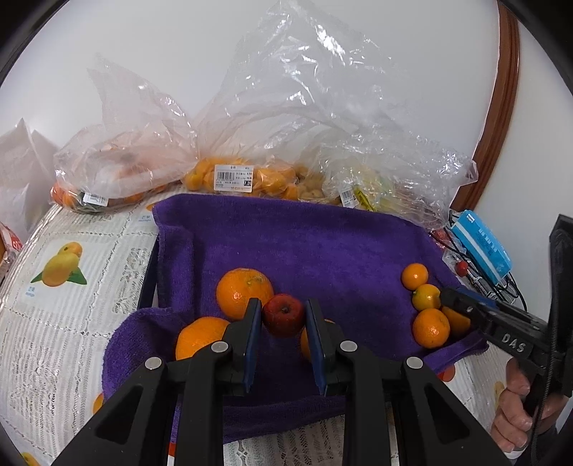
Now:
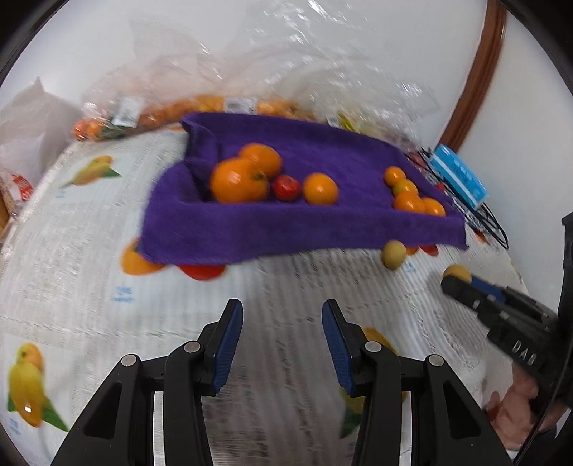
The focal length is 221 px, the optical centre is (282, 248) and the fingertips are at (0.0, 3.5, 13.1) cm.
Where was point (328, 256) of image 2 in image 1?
[323, 426]
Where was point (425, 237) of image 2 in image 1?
[444, 354]
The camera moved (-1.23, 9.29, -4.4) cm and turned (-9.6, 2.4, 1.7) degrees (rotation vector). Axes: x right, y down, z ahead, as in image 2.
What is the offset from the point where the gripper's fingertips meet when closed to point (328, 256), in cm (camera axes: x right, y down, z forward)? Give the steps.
Same point in image 1: (323, 426)
Lens distortion: too large to triangulate
Estimated depth ≈ 17.7 cm
Right of the camera = (x − centre x) × depth / focal length = (328 − 282) × 17.7 / 221 = 3.7 cm
Down from the camera = (y − centre y) × depth / focal length = (256 − 248) × 17.7 / 221 = 0.6 cm
Offset = (right, down, depth) − fingertips = (3.7, 0.6, 17.7) − (0.0, 3.5, 13.1) = (3.7, -2.9, 4.6) cm
Between the fingers? no
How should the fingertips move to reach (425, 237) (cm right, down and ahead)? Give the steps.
Same point in image 1: (444, 354)
Lens distortion: too large to triangulate
Estimated depth ≈ 21.0 cm
Right of the camera ≈ 16.1 cm
Down from the camera ≈ -1.3 cm
Offset = (right, down, depth) − fingertips = (16.1, -1.3, 21.0) − (0.0, 3.5, 13.1) = (16.1, -4.8, 7.9) cm
Between the fingers? no
